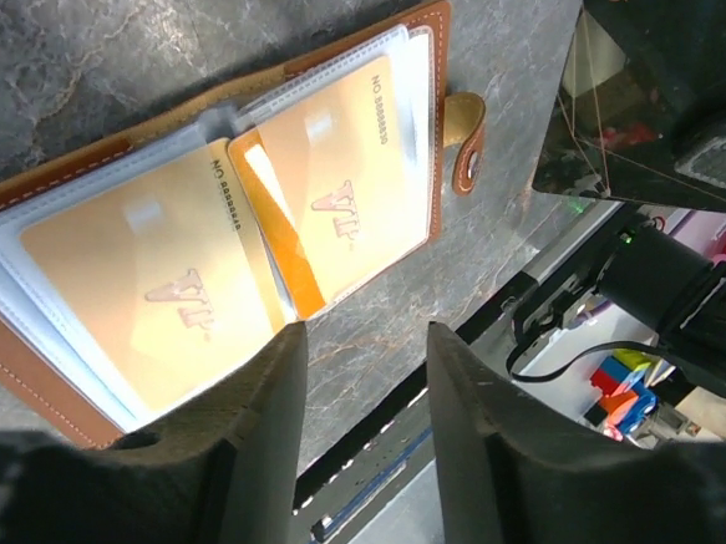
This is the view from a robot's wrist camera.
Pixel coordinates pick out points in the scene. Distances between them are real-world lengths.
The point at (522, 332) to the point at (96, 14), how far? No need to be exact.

Approximately 33 cm.

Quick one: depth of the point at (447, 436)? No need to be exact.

It's 10 cm away.

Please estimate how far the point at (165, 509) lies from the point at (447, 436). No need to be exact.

I get 6 cm.

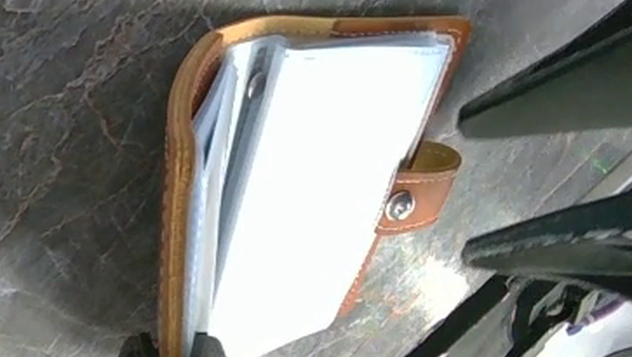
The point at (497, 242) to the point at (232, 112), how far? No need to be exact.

Approximately 9 cm.

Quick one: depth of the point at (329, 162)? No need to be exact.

It's 19 cm away.

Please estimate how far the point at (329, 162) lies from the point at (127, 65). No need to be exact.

I get 6 cm.

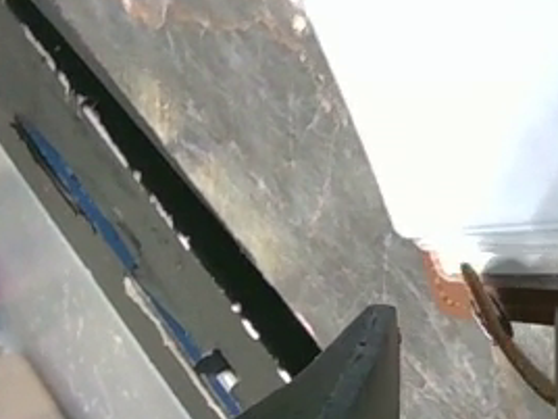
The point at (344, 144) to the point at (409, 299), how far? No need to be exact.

Approximately 4 cm.

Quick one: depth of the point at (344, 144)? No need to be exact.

It's 21 cm away.

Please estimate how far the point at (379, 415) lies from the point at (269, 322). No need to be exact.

I get 19 cm.

